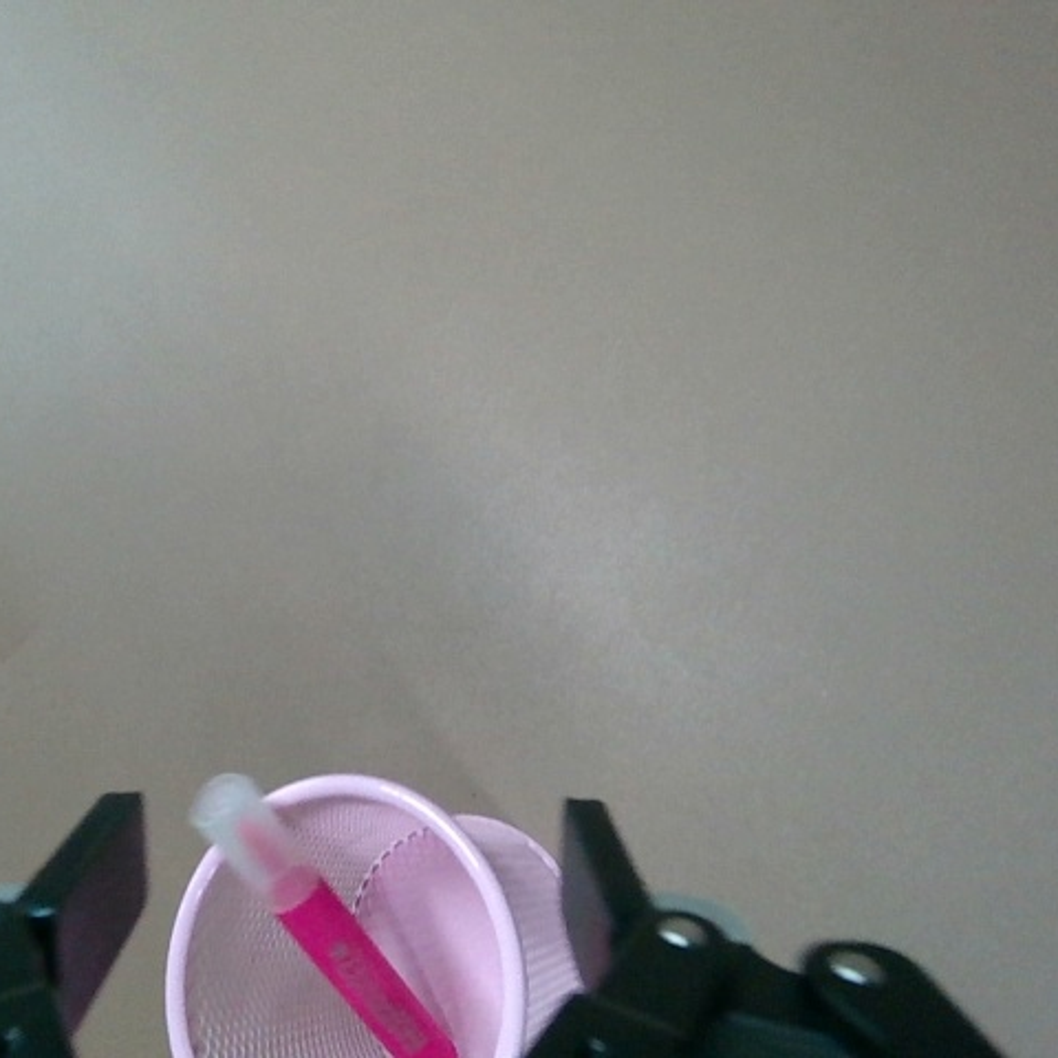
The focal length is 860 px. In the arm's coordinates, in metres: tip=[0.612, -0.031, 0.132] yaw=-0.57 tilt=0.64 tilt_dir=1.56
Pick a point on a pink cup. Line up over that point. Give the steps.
Pink cup: at (455, 898)
Where the gripper would land: (526, 891)
Offset right in the picture ≈ -0.023 m
Offset up in the picture ≈ -0.002 m
Picture right, in the arm's axes = (cos(yaw), sin(yaw)) = (cos(-0.57), sin(-0.57)) = (0.842, -0.540)
Picture up, in the arm's axes = (-sin(yaw), cos(yaw)) = (0.540, 0.842)
Move = offset right * picture right + offset up * picture up = -0.023 * (0.842, -0.540) + (-0.002) * (0.540, 0.842) = (-0.020, 0.011) m
Target = tip + move = (0.612, -0.031) + (-0.020, 0.011) = (0.592, -0.020) m
Length of the move = sqrt((-0.020)^2 + 0.011^2) = 0.023 m
Lined up already (within 0.02 m)? 0.023 >= 0.02, so no
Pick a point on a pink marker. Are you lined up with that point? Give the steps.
Pink marker: at (230, 814)
Where the gripper would land: (526, 891)
Offset right in the picture ≈ -0.040 m
Offset up in the picture ≈ 0.014 m
Picture right, in the arm's axes = (cos(yaw), sin(yaw)) = (cos(-0.57), sin(-0.57)) = (0.842, -0.540)
Picture up, in the arm's axes = (-sin(yaw), cos(yaw)) = (0.540, 0.842)
Move = offset right * picture right + offset up * picture up = -0.040 * (0.842, -0.540) + 0.014 * (0.540, 0.842) = (-0.026, 0.033) m
Target = tip + move = (0.612, -0.031) + (-0.026, 0.033) = (0.586, 0.002) m
Length of the move = sqrt((-0.026)^2 + 0.033^2) = 0.042 m
Lined up (within 0.02 m)? 0.042 >= 0.02, so no
